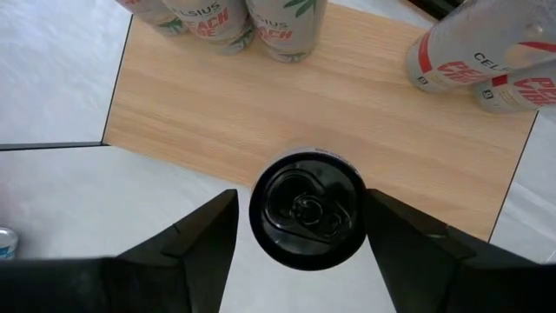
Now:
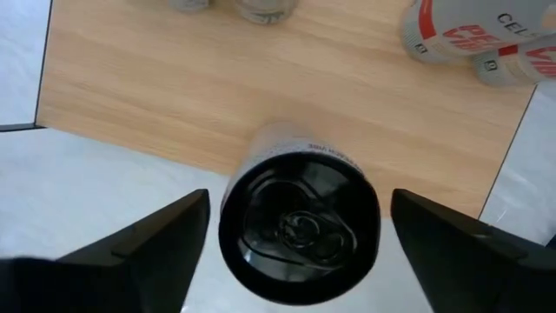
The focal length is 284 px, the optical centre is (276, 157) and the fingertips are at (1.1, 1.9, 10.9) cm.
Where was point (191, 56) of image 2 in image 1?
[228, 89]
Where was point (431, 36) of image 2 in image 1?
[428, 71]
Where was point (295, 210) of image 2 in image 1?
[305, 195]
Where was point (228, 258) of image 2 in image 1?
[256, 230]
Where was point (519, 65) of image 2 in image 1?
[510, 94]
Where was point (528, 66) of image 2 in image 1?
[518, 95]
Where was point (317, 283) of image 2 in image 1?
[322, 256]
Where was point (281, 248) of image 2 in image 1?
[294, 224]
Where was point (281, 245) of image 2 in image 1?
[294, 221]
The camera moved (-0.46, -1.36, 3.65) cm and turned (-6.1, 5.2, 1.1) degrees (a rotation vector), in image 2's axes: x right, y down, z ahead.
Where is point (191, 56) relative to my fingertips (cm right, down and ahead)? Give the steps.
In image 1: (228, 89)
Lens distortion: small
With the camera's turn undone = (228, 89) rotated by (6.1, -5.2, -1.1) degrees = (197, 56)
Shift in x = 197 − 191 = 6 px, too small to triangulate
Estimated depth ≈ 22.9 cm
Right of the camera = (x − centre x) × depth / focal length = (191 − 276) × 22.9 / 284 = -6.9 cm
Down from the camera = (y − centre y) × depth / focal length = (56 − 157) × 22.9 / 284 = -8.1 cm
From the fingertips = (right, down, depth) − fingertips = (-6.9, -8.1, 22.9) − (1.1, 1.9, 10.9) = (-8.0, -10.0, 12.0) cm
Is that point where the fingertips would close? no
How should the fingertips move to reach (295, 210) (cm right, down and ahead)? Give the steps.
In image 1: (305, 195)
Lens distortion: small
With the camera's turn undone = (305, 195) rotated by (6.1, -5.2, -1.1) degrees = (279, 164)
Shift in y = 164 − 210 = -46 px
Pixels from centre = 164 − 157 = 7 px
Depth = (focal length × move down − pixels from centre × move ahead) / shift = (284 × (-1.36) − 7 × 3.65) / (-46) = (-386.24 − 25.55) / (-46) = -411.79 / (-46) = 9.0 cm
Right of the camera = (x − centre x) × depth / focal length = (295 − 276) × 9.0 / 284 = 0.6 cm
Down from the camera = (y − centre y) × depth / focal length = (210 − 157) × 9.0 / 284 = 1.7 cm
From the fingertips = (right, down, depth) − fingertips = (0.6, 1.7, 9.0) − (1.1, 1.9, 10.9) = (-0.5, -0.2, -1.9) cm
Is that point where the fingertips would close? yes
